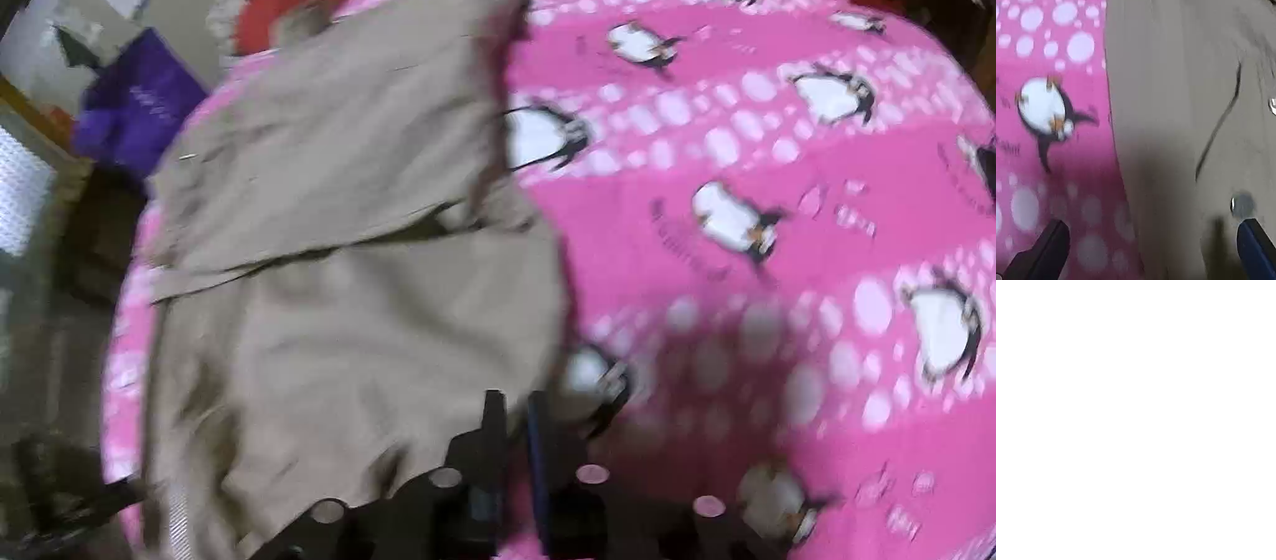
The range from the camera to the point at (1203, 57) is 0.180 meters.
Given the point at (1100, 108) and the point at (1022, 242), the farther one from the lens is the point at (1100, 108).
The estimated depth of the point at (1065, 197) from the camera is 0.151 meters.
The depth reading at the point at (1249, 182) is 0.162 meters.
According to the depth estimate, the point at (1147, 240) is 0.145 meters from the camera.
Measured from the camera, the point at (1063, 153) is 0.158 meters away.
